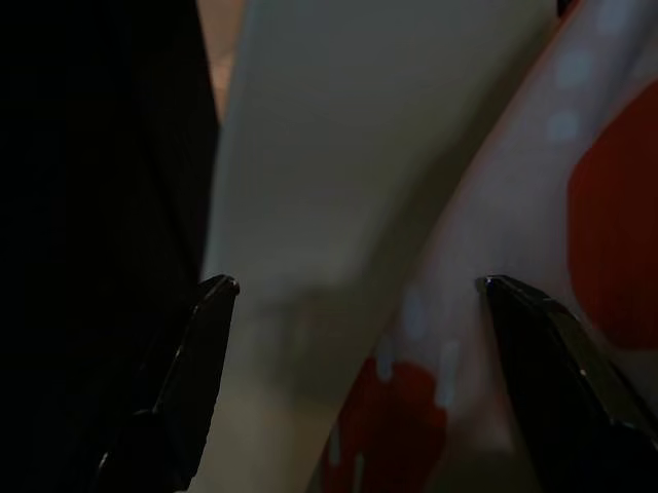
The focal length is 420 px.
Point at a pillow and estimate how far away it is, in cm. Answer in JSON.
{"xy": [577, 206], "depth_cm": 11.4}
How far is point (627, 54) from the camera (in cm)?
11.0
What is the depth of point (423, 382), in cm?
10.9
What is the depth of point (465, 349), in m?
0.109
